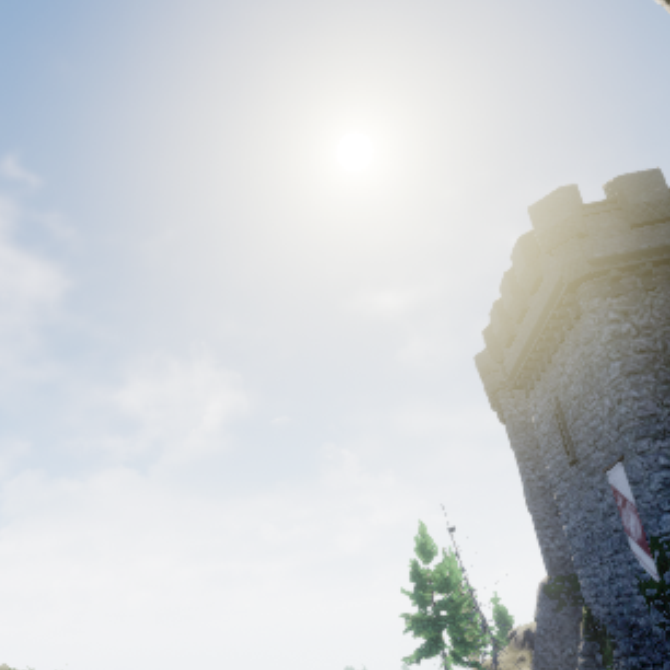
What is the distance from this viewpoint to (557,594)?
4727 centimetres

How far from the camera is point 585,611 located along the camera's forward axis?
95.5 feet

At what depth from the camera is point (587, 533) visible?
27881 mm

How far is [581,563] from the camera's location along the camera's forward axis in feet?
95.6

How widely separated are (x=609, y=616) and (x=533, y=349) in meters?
10.7

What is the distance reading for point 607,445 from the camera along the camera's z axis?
81.3 ft

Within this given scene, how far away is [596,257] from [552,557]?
30.9m

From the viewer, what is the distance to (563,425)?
28552 millimetres

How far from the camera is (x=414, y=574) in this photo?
152ft

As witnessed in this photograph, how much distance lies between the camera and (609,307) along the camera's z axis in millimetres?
24481

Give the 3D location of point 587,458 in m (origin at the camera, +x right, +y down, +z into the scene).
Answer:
(9.10, 4.72, 26.77)

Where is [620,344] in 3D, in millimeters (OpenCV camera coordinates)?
(8977, 495, 23919)

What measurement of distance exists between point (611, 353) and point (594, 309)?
1633mm

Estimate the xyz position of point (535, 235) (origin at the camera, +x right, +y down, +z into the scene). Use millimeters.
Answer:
(6690, -3245, 25699)

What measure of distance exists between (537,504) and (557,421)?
23.8 meters

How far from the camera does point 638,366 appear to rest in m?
23.6
